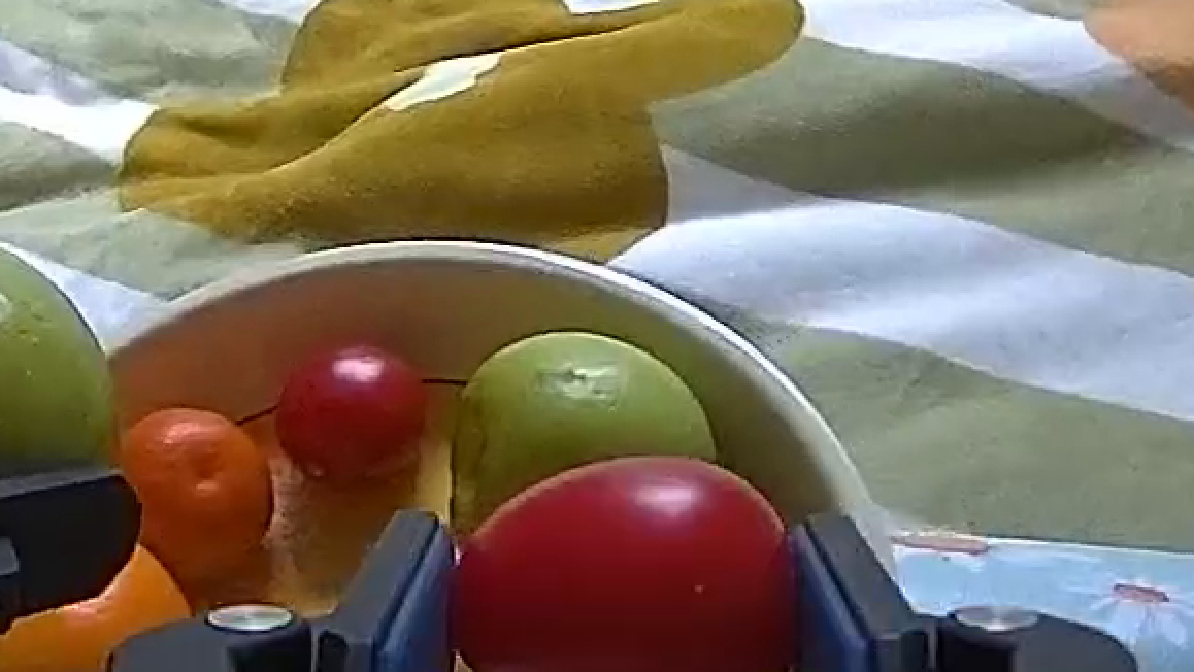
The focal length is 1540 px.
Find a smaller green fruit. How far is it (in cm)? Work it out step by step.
Pixel: (584, 417)
Edges: (452, 450), (685, 380)
Apparent span = √((685 - 452)² + (450 - 380)²) = 243 px
True span ≈ 4.6 cm
Distance = focal length · true span / apparent span = 1540 · 4.6 / 243 = 29.2 cm
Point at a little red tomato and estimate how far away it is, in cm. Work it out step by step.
Pixel: (351, 411)
Edges: (298, 469), (404, 363)
Apparent span = √((404 - 298)² + (469 - 363)²) = 150 px
True span ≈ 3.2 cm
Distance = focal length · true span / apparent span = 1540 · 3.2 / 150 = 32.9 cm
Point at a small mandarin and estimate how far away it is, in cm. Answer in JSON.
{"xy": [196, 493], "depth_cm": 29.8}
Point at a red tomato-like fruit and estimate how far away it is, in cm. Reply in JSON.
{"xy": [625, 596], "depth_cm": 12.6}
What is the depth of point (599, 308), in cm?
32.4
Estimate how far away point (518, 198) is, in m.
0.63
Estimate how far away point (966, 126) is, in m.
0.63
